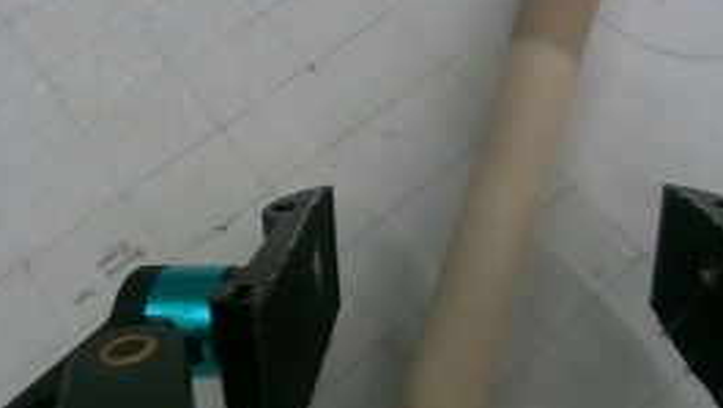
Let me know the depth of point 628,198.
~11.4 cm.
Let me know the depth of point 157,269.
~8.1 cm.
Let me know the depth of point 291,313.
~7.6 cm.
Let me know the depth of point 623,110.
~12.1 cm.
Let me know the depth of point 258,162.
~13.0 cm.
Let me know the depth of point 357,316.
~11.4 cm.
